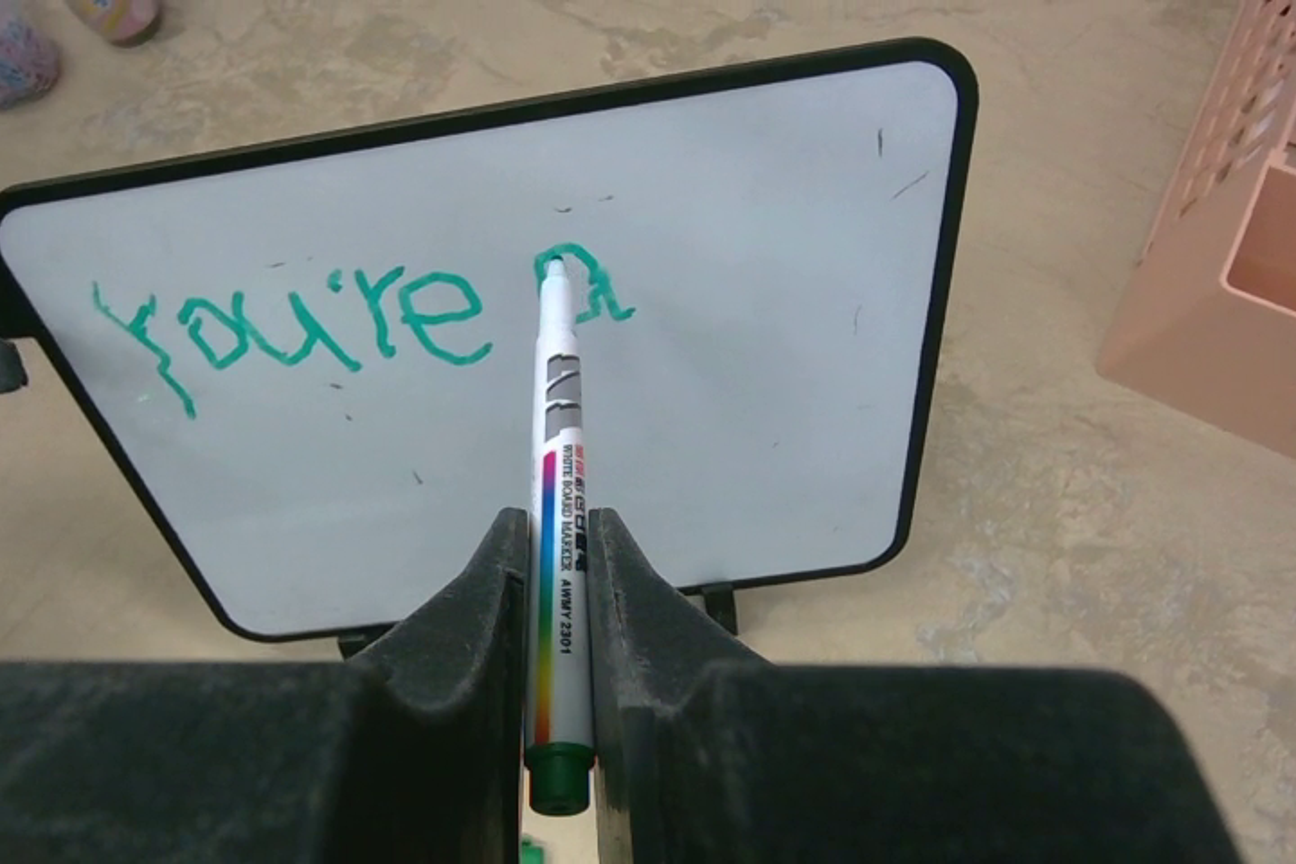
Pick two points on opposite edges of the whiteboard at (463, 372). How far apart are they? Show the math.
True size ≈ 29.8 cm
Edge pixels: (99, 432), (944, 294)
Size in pixels = √((944 - 99)² + (432 - 294)²) = 856 px
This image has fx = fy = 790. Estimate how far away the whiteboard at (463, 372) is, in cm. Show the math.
Distance = focal length × true size / size in pixels = 790 × 29.8 / 856 = 27.5 cm
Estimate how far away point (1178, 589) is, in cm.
34.6
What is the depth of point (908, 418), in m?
0.280
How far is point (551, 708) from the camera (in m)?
0.108
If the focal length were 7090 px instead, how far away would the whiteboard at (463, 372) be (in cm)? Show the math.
Distance = focal length × true size / size in pixels = 7090 × 29.8 / 856 = 246.8 cm
